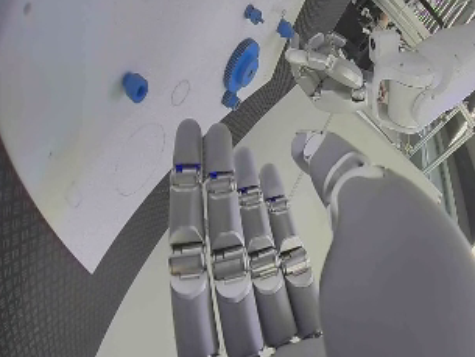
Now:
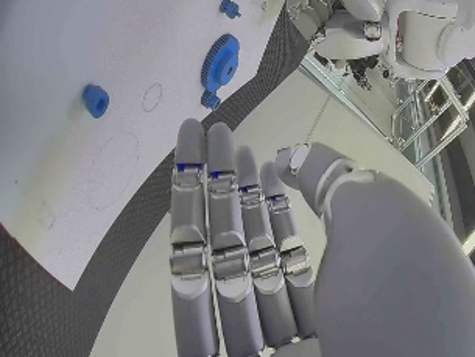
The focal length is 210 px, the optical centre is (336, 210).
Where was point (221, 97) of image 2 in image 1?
[241, 97]
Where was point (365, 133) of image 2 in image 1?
[373, 138]
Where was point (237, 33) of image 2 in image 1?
[258, 38]
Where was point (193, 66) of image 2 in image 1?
[218, 66]
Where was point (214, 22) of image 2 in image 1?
[239, 26]
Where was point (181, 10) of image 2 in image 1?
[212, 13]
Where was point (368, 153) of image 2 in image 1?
[376, 158]
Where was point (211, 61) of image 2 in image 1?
[234, 63]
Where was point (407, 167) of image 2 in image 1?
[414, 171]
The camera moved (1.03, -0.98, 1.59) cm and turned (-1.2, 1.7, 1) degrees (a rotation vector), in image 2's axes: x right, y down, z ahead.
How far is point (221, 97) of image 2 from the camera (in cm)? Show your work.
In image 1: (241, 97)
Lens distortion: too large to triangulate
Depth ≈ 30.0 cm
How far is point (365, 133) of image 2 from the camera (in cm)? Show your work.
In image 1: (373, 138)
Lens distortion: too large to triangulate
Depth ≈ 129.8 cm
